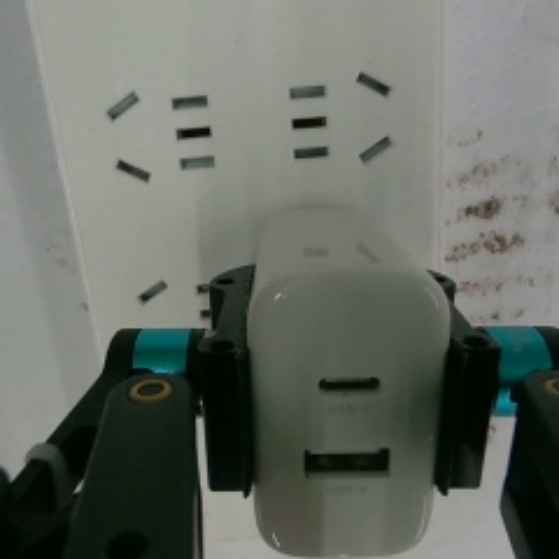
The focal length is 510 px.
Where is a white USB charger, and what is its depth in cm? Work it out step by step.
Location: (345, 408)
Endpoints: (252, 381), (443, 381)
Span in the image = 443 - 252 = 191 px
Physical span ~ 3.0 cm
Depth = focal length * physical span / span in the image = 510 * 3.0 / 191 = 8.0 cm
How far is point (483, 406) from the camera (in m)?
0.079
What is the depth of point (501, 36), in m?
0.133
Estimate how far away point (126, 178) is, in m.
0.113
